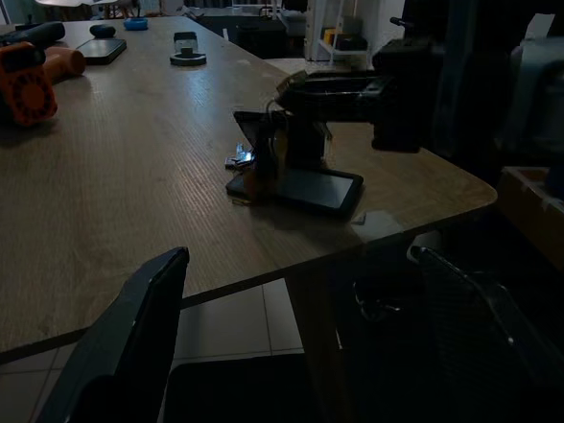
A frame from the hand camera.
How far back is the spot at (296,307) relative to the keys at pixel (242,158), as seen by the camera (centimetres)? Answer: About 9.6 centimeters
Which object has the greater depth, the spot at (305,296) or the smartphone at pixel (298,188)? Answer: The spot at (305,296)
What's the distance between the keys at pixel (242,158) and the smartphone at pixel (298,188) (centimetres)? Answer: About 8.0 centimeters
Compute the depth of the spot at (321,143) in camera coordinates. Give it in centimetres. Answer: About 35.9 centimeters
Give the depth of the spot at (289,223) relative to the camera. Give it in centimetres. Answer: About 30.4 centimeters
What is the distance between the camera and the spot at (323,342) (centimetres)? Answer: About 50.6 centimeters
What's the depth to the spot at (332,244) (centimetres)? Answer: About 28.4 centimeters
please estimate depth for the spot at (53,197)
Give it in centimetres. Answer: About 32.8 centimeters
